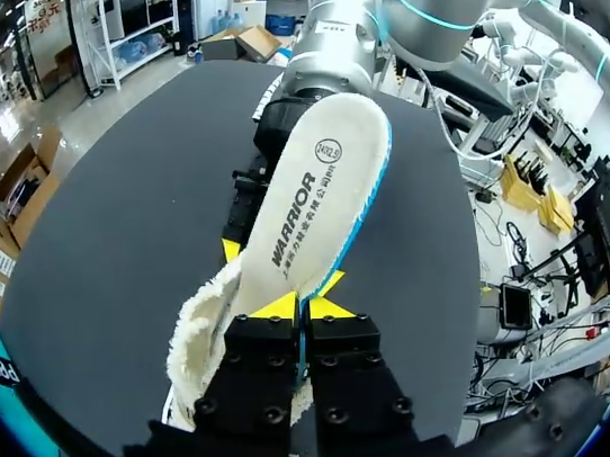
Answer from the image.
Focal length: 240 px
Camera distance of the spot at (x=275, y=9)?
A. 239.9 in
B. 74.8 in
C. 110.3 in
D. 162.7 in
C
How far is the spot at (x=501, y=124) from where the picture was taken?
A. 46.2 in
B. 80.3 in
A
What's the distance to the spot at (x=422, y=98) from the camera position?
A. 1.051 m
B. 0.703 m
A
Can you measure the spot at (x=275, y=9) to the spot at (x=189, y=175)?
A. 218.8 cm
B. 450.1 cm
B
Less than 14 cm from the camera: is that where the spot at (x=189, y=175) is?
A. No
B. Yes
A
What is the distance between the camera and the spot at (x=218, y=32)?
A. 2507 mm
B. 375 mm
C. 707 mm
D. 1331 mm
A
